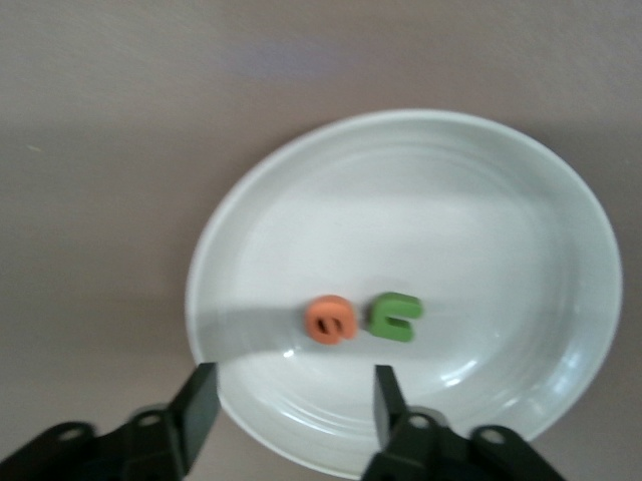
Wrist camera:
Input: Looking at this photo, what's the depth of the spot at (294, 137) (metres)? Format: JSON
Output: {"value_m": 0.174}
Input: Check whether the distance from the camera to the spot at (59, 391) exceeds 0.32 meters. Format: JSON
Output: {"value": false}
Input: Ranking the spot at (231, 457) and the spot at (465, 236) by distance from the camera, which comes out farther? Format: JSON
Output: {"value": "spot at (231, 457)"}
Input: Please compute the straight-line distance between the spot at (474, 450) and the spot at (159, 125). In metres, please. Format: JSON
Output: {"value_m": 0.171}
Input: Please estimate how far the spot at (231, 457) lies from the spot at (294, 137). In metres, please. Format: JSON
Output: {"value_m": 0.202}
